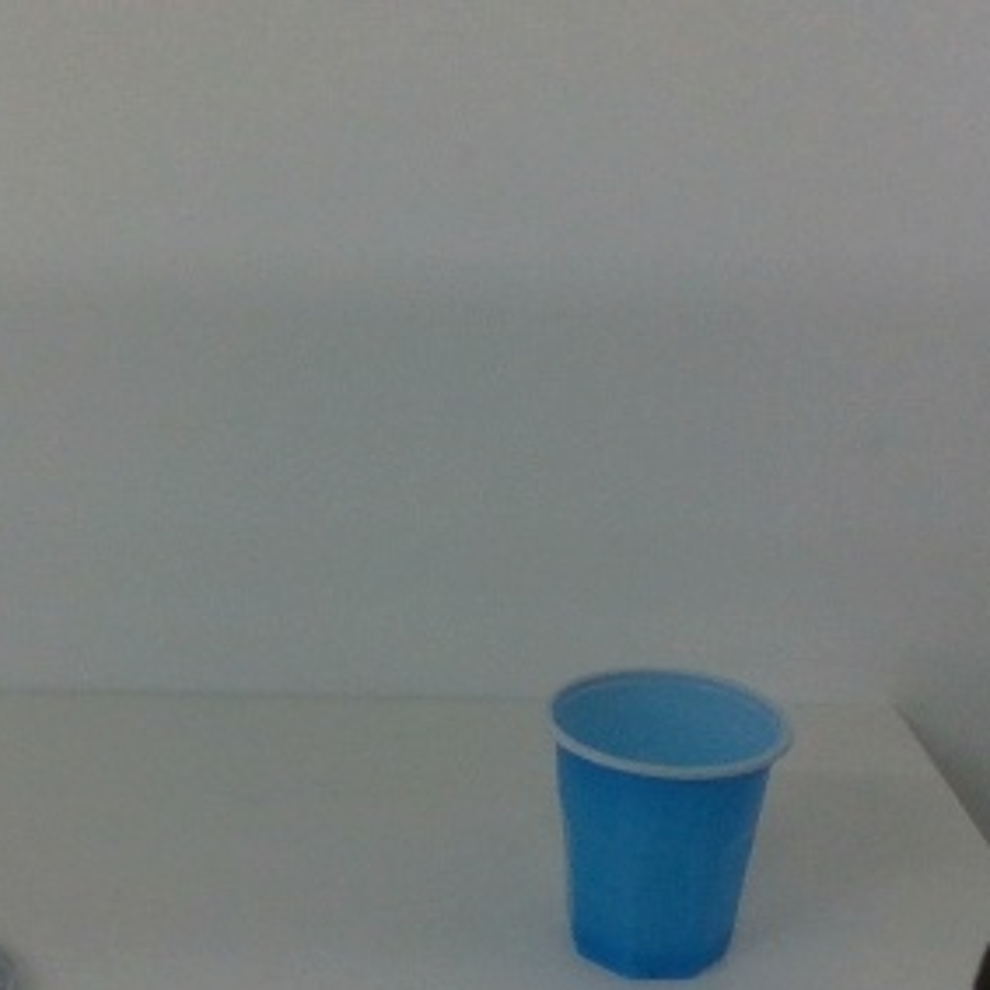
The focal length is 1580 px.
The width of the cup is 5.4 cm.
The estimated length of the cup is 9.3 cm.
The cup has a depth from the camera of 49.3 cm.
